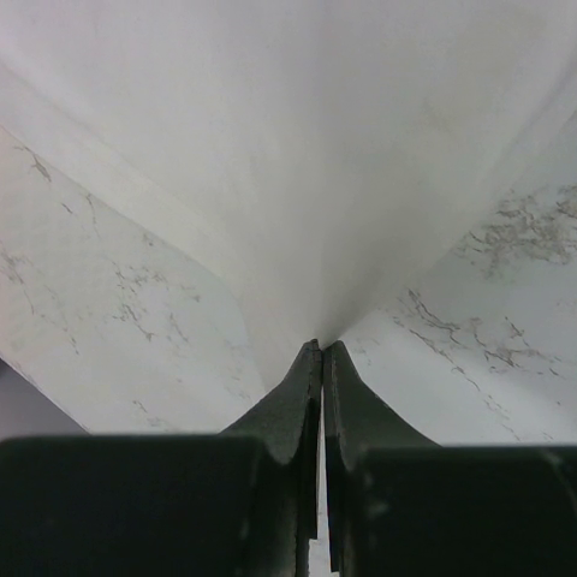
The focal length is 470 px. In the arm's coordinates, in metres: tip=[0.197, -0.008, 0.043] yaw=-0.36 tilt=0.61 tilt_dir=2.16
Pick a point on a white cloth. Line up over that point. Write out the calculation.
White cloth: pixel (313, 144)
Where the gripper would land: (368, 301)
Offset right in the image ≈ -0.021 m
Offset up in the image ≈ 0.054 m
Image right, in the arm's axes = (cos(yaw), sin(yaw)) = (cos(-0.36), sin(-0.36)) = (0.936, -0.352)
Image up, in the arm's axes = (-sin(yaw), cos(yaw)) = (0.352, 0.936)
Move = offset right × image right + offset up × image up = -0.021 × (0.936, -0.352) + 0.054 × (0.352, 0.936) = (-0.001, 0.058) m
Goal = tip + move = (0.197, -0.008) + (-0.001, 0.058) = (0.196, 0.050) m
Distance to move = √((-0.001)² + 0.058²) = 0.058 m
Lined up before moving (within 0.02 m)? 0.058 ≥ 0.02, so no
